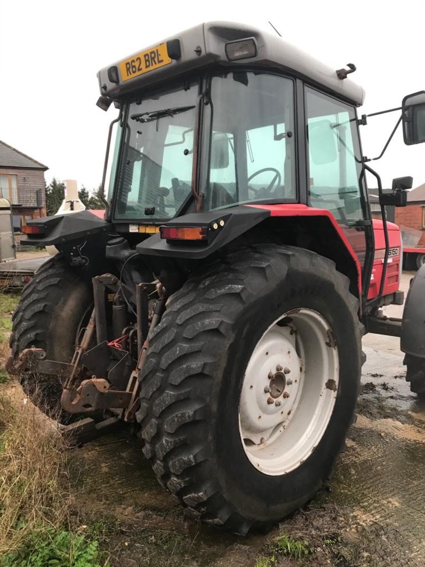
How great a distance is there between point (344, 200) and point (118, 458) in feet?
7.98

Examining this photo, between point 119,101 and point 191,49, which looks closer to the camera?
point 191,49

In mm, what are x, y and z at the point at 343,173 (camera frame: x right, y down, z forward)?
(1000, -834, 3436)

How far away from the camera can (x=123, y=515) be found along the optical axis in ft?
7.72

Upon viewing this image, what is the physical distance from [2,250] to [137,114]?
1122 cm

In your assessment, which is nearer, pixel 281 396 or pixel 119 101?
pixel 281 396

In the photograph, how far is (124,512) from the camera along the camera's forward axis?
2.38m

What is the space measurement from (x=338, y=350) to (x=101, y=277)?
4.92 ft

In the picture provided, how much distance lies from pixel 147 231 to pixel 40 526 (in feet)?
5.53

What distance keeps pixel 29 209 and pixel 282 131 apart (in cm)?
2881

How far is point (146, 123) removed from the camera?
9.66 feet

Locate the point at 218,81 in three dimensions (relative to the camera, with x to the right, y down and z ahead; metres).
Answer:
(0.03, -1.11, 2.48)

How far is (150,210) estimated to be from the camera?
2859 millimetres

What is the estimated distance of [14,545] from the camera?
1.89 m

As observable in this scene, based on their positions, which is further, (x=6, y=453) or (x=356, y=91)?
(x=356, y=91)

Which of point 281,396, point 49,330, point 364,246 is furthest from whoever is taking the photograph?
point 364,246

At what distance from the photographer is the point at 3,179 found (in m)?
28.4

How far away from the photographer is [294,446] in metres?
2.53

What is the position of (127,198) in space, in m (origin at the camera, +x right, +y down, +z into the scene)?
(-0.58, -0.58, 3.09)

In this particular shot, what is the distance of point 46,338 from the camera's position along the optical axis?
2969 mm

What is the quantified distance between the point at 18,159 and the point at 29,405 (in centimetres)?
3048

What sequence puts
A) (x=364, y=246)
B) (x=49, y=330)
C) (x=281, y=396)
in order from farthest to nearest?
(x=364, y=246)
(x=49, y=330)
(x=281, y=396)

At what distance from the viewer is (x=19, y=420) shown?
2.63 m
